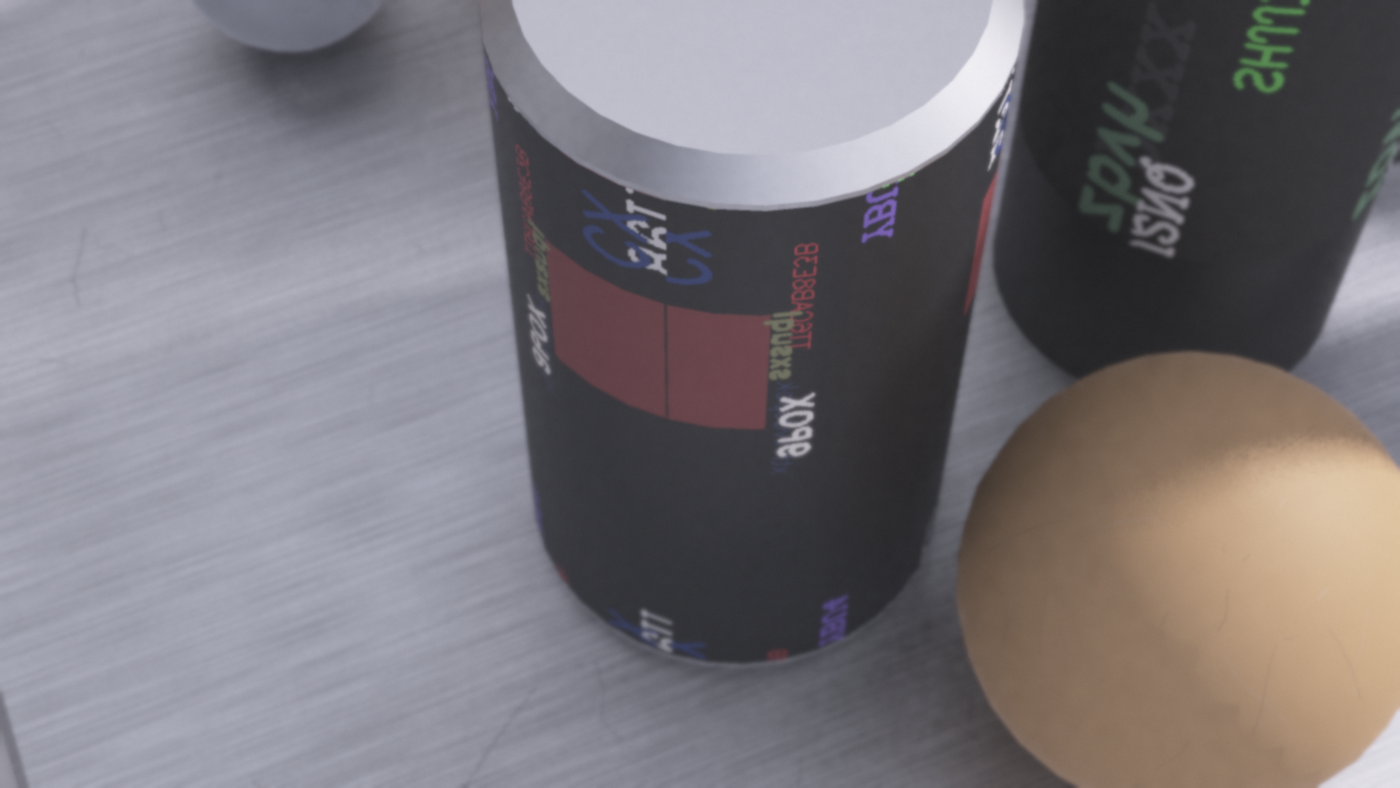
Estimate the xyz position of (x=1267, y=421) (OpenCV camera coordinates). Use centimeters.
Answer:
(7.6, 0.4, 29.8)

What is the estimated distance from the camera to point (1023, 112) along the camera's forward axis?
14.12 inches

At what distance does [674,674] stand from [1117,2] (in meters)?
0.123

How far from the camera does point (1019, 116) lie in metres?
0.363

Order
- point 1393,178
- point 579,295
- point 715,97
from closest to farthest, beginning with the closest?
point 715,97, point 579,295, point 1393,178

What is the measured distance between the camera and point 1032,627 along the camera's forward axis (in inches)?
11.84

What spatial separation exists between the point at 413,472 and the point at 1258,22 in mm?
155

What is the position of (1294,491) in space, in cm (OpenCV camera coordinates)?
(7.8, 1.3, 29.2)

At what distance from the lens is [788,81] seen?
0.257 m

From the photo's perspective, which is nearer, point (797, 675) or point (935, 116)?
point (935, 116)

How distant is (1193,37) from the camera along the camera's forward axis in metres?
0.308

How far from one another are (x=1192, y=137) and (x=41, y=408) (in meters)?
0.195

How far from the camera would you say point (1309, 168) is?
1.077 feet

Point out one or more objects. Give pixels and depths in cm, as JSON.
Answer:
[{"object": "ball", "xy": [1187, 579], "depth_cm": 28.9}]

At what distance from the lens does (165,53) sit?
42.3 centimetres

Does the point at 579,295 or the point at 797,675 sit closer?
the point at 579,295

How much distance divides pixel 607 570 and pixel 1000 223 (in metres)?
0.100

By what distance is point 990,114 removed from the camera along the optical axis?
0.262m
